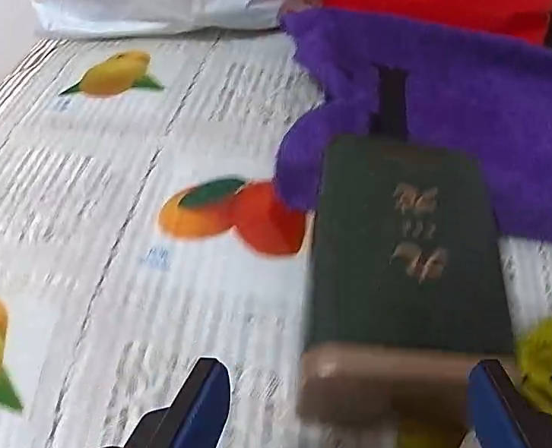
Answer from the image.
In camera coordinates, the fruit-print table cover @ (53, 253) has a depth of 23.9 cm.
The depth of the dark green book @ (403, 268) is 16.7 cm.
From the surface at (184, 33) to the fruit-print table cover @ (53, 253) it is 24.4 cm.
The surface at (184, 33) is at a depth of 39.3 cm.
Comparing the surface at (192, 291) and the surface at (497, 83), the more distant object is the surface at (497, 83).
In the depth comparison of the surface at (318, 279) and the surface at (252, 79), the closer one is the surface at (318, 279).
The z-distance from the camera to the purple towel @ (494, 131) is 32.2 cm.
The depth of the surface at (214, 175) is 28.1 cm.
